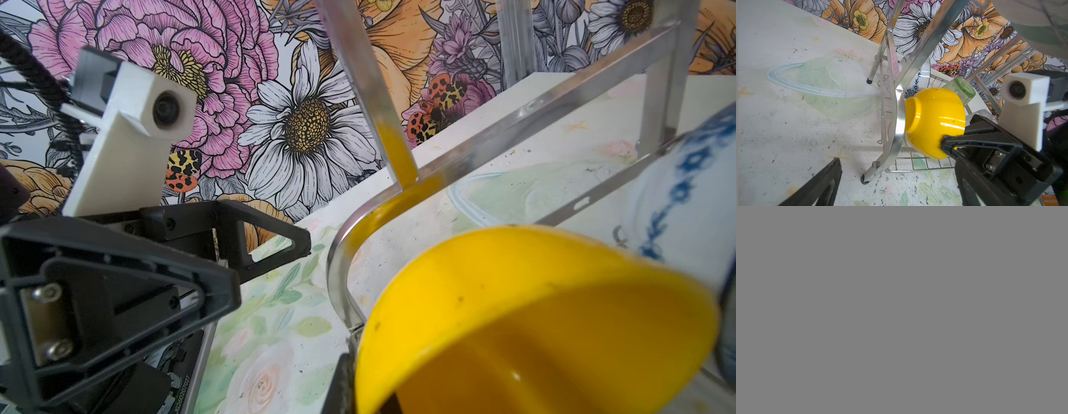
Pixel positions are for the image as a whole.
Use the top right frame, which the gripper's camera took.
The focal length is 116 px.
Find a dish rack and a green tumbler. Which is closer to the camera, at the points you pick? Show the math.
Dish rack: at (898, 115), depth ≈ 12.2 cm
Green tumbler: at (963, 89), depth ≈ 27.6 cm
Comparison: 12.2 < 27.6
Closer to the camera: dish rack
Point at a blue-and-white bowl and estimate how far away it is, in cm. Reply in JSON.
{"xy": [916, 83], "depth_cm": 23.6}
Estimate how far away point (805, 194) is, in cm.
6.0
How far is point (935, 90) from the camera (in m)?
0.17
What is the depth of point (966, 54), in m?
0.63
